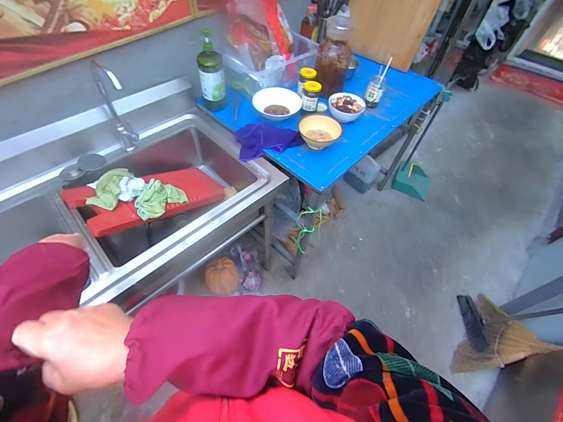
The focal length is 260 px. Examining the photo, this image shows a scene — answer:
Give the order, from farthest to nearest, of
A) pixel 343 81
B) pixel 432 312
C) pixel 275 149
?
1. pixel 432 312
2. pixel 343 81
3. pixel 275 149

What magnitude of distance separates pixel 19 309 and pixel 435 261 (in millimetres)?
1768

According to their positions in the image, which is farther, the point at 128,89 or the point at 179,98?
the point at 179,98

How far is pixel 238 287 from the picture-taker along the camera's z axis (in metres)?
1.332

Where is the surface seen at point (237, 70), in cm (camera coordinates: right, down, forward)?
(-17.7, -56.4, 106.3)

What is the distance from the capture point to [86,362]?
243mm

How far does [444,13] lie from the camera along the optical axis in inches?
63.36

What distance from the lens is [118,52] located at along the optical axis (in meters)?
0.865

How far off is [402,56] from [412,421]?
1538 millimetres

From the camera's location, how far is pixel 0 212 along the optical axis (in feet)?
2.556

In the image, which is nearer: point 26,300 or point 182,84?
point 26,300

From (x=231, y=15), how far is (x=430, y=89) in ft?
3.175

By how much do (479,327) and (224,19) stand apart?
5.852ft

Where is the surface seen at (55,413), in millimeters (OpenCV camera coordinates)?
(-214, 192, 247)

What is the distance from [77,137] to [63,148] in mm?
63

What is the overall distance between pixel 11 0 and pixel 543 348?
209.9 cm

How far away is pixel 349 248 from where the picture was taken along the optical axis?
5.228 feet

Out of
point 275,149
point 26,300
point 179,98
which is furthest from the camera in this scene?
point 179,98

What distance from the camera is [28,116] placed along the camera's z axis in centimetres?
80.8

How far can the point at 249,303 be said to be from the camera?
0.287 meters

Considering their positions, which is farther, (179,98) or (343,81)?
(343,81)

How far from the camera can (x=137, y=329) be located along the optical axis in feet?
0.849

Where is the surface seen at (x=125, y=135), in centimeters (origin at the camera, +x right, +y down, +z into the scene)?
(-52.6, -25.5, 88.5)
